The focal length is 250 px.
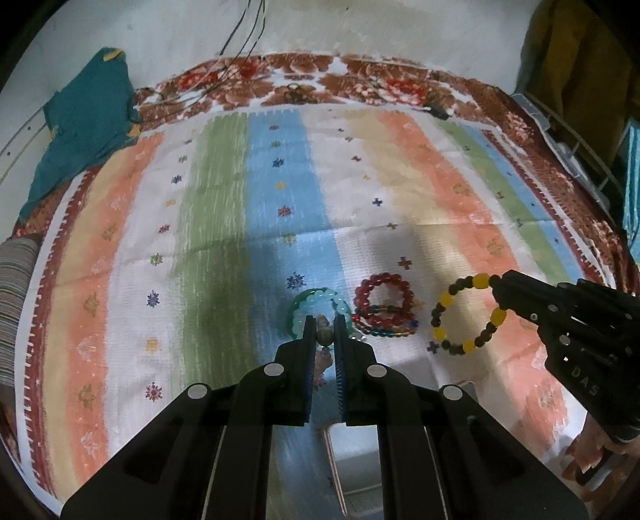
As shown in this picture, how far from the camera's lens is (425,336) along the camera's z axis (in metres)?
0.267

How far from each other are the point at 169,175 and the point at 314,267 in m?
0.330

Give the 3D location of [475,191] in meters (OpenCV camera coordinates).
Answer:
(0.309, -0.149, 0.420)

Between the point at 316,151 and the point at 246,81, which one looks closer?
the point at 316,151

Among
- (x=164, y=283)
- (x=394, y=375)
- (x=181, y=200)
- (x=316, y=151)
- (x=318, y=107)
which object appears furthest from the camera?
(x=318, y=107)

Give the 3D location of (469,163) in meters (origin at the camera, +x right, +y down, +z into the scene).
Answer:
(0.343, -0.238, 0.476)

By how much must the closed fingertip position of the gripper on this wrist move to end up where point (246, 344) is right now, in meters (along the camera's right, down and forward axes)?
(-0.084, 0.052, 0.116)

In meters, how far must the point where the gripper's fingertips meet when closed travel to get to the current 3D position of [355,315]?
0.150

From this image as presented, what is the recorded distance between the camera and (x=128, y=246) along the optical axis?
288 millimetres

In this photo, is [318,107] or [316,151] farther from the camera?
[318,107]

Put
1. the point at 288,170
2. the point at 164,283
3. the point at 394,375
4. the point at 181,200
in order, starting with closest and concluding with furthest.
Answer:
the point at 394,375 < the point at 164,283 < the point at 181,200 < the point at 288,170

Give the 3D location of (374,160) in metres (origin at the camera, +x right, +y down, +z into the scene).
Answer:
(0.093, -0.195, 0.426)

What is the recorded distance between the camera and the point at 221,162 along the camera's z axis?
1.290ft

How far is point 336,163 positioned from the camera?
41.0 centimetres

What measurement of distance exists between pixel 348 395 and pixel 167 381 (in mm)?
246

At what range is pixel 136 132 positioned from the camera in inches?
17.66

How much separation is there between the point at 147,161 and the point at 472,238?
0.647 metres

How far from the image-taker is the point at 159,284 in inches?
10.46

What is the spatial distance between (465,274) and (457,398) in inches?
12.00

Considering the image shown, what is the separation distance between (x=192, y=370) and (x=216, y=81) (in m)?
0.805

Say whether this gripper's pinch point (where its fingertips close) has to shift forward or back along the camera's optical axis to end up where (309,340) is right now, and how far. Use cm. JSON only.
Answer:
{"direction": "back", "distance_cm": 3.4}

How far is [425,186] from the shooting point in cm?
40.1

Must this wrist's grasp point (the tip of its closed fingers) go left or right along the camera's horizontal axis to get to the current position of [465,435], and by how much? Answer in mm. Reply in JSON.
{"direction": "right", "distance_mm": 35}

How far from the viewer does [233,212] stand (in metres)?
0.337

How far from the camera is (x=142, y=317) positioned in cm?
24.1

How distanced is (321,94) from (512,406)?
0.792 m

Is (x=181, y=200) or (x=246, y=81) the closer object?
(x=181, y=200)
